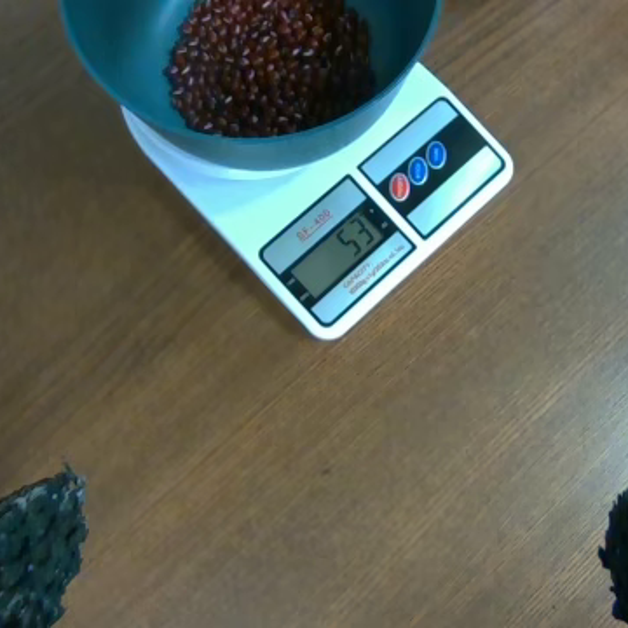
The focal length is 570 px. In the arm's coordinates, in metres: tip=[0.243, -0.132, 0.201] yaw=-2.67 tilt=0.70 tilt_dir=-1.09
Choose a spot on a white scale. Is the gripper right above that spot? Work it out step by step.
White scale: pixel (372, 220)
Spot straight below the gripper: (355, 475)
Error right in the image ~ 0.009 m
Error up in the image ~ 0.136 m
Image right, in the arm's axes = (cos(yaw), sin(yaw)) = (cos(-2.67), sin(-2.67)) = (-0.891, -0.454)
Image up, in the arm's axes = (-sin(yaw), cos(yaw)) = (0.454, -0.891)
Move = error right * image right + error up * image up = 0.009 * (-0.891, -0.454) + 0.136 * (0.454, -0.891) = (0.054, -0.125) m
New position = tip + move = (0.243, -0.132) + (0.054, -0.125) = (0.297, -0.257) m
Length of the move = sqrt(0.054**2 + (-0.125)**2) = 0.136 m
Lined up (within 0.02 m)? 0.136 >= 0.02, so no
